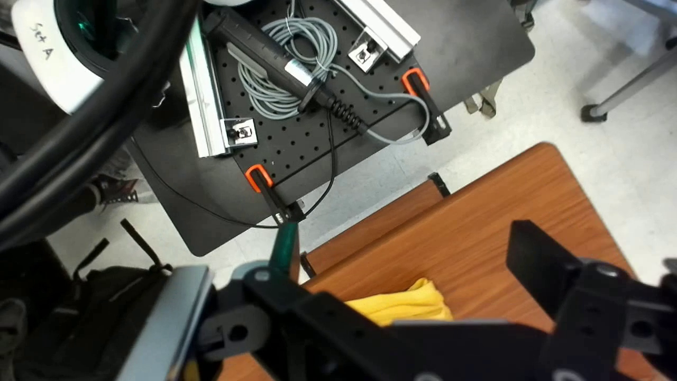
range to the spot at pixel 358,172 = 124 centimeters
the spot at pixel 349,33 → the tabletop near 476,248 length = 34 centimeters
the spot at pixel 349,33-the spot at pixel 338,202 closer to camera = the spot at pixel 349,33
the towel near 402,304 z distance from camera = 52 centimeters
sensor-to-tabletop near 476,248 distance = 52 centimeters
